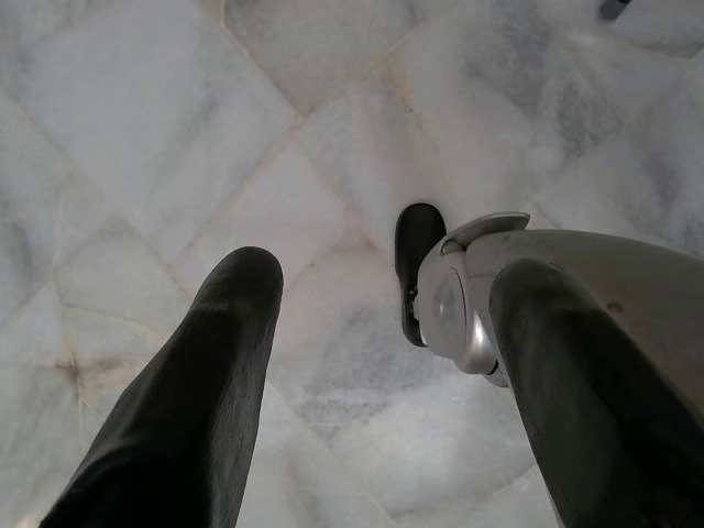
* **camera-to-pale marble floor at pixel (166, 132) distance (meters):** 0.604
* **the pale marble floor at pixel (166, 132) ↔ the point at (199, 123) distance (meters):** 0.048
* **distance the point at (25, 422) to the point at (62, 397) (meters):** 0.078
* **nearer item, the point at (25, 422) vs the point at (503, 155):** point at (503, 155)
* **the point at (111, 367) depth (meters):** 0.653
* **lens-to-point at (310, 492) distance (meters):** 0.654
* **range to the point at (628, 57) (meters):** 0.555
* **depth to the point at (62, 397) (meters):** 0.664
